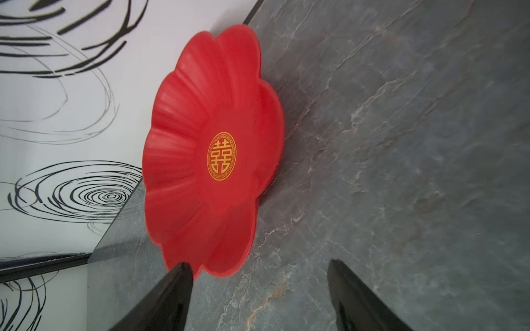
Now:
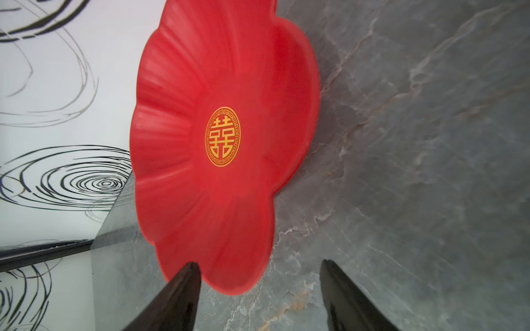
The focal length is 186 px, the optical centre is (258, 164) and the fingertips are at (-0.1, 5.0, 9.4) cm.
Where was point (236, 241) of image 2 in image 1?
[230, 239]
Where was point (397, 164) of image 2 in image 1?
[345, 178]
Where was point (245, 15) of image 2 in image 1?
[242, 69]
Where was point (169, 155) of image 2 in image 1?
[176, 170]
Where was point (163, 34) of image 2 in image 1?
[177, 75]
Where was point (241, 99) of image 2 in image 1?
[237, 126]
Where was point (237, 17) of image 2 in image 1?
[236, 69]
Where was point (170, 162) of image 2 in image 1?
[177, 176]
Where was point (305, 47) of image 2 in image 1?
[278, 101]
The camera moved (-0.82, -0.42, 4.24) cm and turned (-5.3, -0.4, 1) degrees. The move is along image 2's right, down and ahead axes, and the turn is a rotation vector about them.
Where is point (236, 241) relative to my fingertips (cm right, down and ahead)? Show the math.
In image 1: (230, 239)
Lens distortion: small
Corrected for the turn = (230, 239) rotated by (5.3, 0.4, -1) degrees = (233, 220)
Disparity in y = 220 − 241 = -21 px
Pixels from centre = 220 − 164 = 56 px
Depth = (focal length × move down − pixels from centre × move ahead) ÷ disparity = (186 × (-0.42) − 56 × 4.24) ÷ (-21) = (-78.12 − 237.44) ÷ (-21) = -315.56 ÷ (-21) = 15.0 cm
Right of the camera ≈ -1.8 cm
Down from the camera ≈ 5.9 cm
Offset = (right, down, depth) − fingertips = (-1.8, 5.9, 15.0) − (-0.1, 5.0, 9.4) = (-1.7, 0.9, 5.6) cm
Between the fingers? no
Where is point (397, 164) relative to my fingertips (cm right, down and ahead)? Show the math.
In image 1: (345, 178)
Lens distortion: small
Corrected for the turn = (345, 178) rotated by (5.3, 0.4, -1) degrees = (346, 159)
Disparity in x = 346 − 397 = -51 px
Pixels from centre = 346 − 258 = 88 px
Depth = (focal length × move right − pixels from centre × move ahead) ÷ disparity = (186 × (-0.82) − 88 × 4.24) ÷ (-51) = (-152.52 − 373.12) ÷ (-51) = -525.64 ÷ (-51) = 10.3 cm
Right of the camera = (x − centre x) × depth ÷ focal length = (397 − 258) × 10.3 ÷ 186 = 7.7 cm
Down from the camera = (y − centre y) × depth ÷ focal length = (164 − 164) × 10.3 ÷ 186 = 0.0 cm
Offset = (right, down, depth) − fingertips = (7.7, 0.0, 10.3) − (-0.1, 5.0, 9.4) = (7.8, -5.0, 0.9) cm
Between the fingers? no
